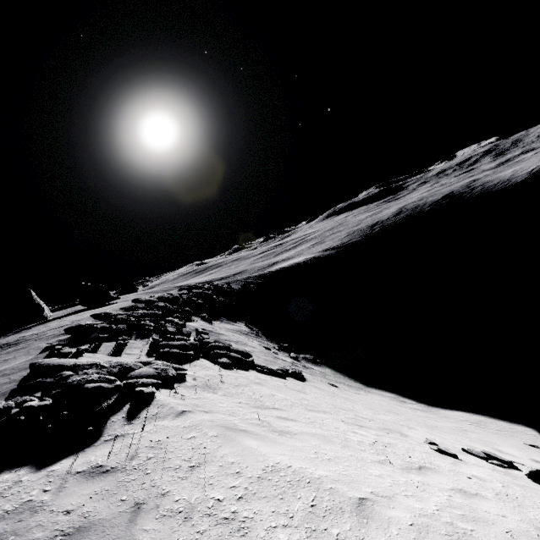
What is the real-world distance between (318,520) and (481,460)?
8.74 m

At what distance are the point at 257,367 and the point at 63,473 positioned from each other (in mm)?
12540

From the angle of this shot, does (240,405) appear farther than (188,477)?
Yes

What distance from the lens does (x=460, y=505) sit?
4.38 meters

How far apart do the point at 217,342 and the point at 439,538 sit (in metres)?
13.9

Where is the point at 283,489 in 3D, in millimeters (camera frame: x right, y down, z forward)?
(193, 3222, 3943)

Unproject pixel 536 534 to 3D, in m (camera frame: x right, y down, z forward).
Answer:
(3.87, 3.86, 3.92)

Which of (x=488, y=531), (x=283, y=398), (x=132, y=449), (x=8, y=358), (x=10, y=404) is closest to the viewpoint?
(x=488, y=531)

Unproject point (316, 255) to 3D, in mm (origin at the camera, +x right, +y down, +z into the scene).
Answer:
(11460, -3423, 67133)

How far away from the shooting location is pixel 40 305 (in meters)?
48.6

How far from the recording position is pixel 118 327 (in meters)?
15.9

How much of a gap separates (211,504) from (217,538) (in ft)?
1.69

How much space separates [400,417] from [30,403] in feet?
50.9

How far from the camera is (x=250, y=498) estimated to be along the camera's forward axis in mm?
3789

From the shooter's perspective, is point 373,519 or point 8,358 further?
point 8,358

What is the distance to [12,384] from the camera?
9372 millimetres

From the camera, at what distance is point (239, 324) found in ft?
87.2

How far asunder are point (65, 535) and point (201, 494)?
1.61m

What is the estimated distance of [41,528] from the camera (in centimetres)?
340

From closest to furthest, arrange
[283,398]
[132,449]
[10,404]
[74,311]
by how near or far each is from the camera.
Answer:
[132,449] → [10,404] → [283,398] → [74,311]

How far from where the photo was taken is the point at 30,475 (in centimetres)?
440

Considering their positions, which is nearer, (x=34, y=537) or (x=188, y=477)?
(x=34, y=537)

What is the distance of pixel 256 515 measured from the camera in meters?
3.52
